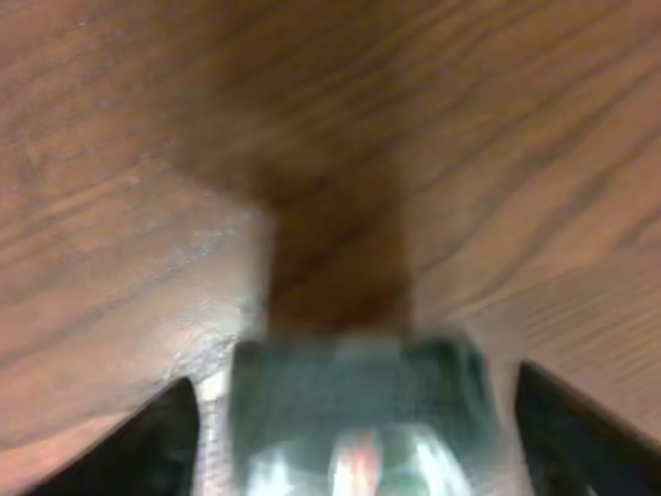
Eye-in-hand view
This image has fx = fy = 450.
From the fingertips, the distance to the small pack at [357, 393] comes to 2.1 inches.
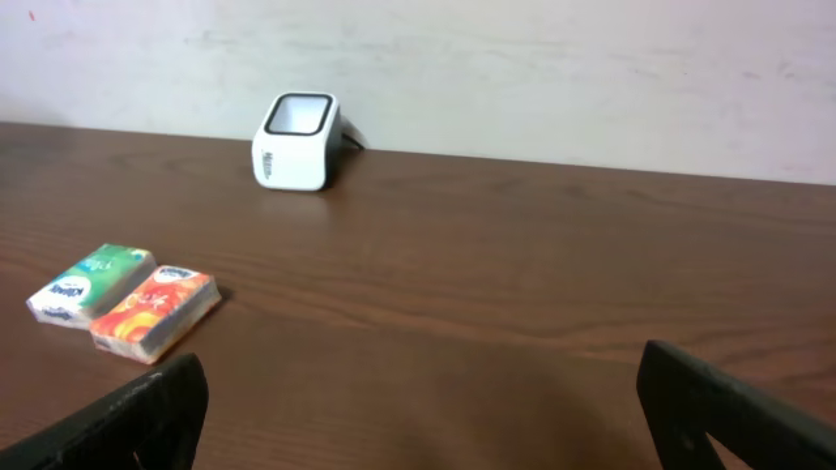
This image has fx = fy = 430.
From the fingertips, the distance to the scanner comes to 16.8 inches.
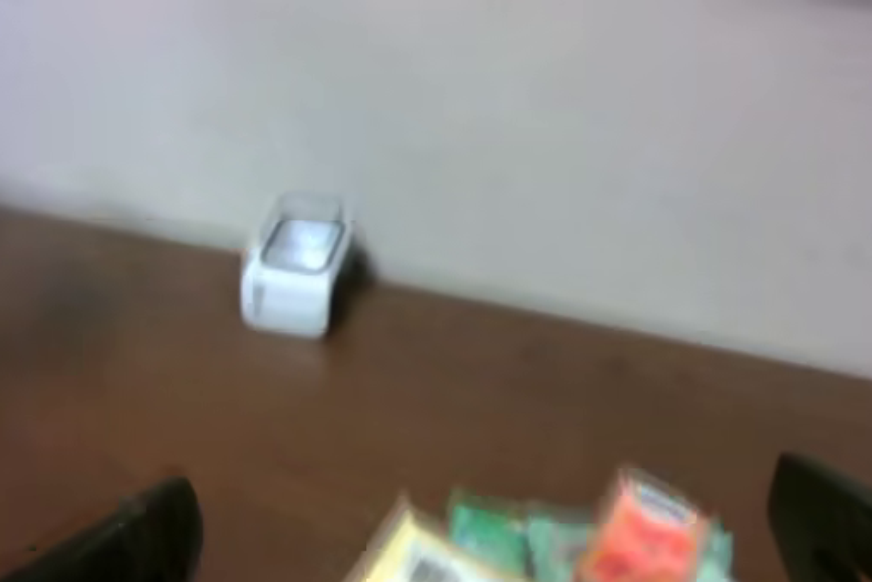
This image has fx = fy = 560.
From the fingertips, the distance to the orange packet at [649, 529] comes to 9.8 inches.
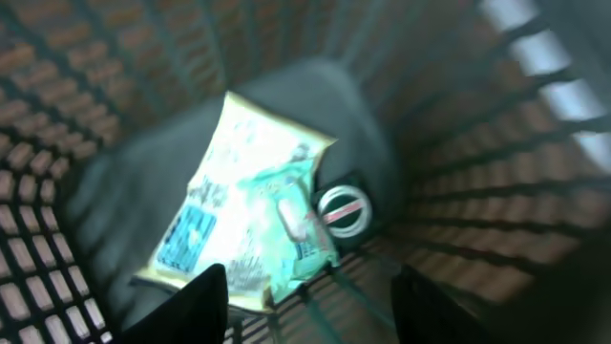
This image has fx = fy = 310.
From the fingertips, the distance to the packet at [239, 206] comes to 9.1 inches.
